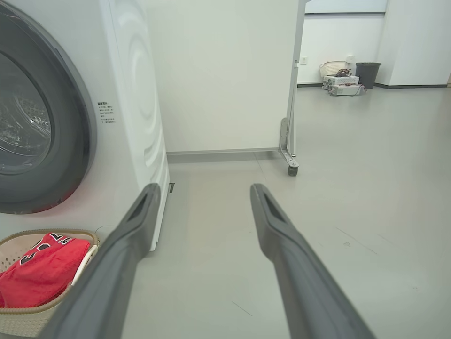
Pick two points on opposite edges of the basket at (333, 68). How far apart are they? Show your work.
True size ≈ 33.5 cm
Edges: (320, 71), (347, 65)
Apparent size = √((347 − 320)² + (71 − 65)²) = 28 px
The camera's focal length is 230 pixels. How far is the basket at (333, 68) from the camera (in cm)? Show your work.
Depth = focal length × true size ÷ apparent size = 230 × 33.5 ÷ 28 = 275.2 cm
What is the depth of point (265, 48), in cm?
94.9
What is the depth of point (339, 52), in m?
2.894
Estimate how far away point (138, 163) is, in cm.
57.3
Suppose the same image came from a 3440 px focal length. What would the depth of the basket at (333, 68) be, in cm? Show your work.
Depth = focal length × true size ÷ apparent size = 3440 × 33.5 ÷ 28 = 4115.7 cm
